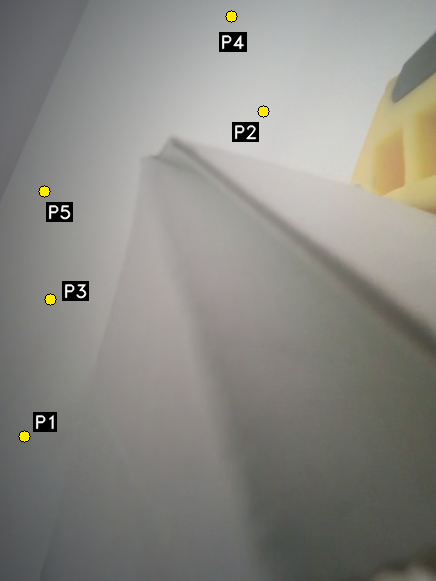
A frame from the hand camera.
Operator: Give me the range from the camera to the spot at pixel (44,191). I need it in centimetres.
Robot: 40.7cm
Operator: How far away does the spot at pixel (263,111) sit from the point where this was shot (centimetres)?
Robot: 25.4cm
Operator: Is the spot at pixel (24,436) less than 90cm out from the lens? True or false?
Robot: true
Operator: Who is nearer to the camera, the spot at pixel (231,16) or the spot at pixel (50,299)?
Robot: the spot at pixel (231,16)
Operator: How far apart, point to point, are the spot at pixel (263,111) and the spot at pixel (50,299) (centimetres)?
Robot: 28.9cm
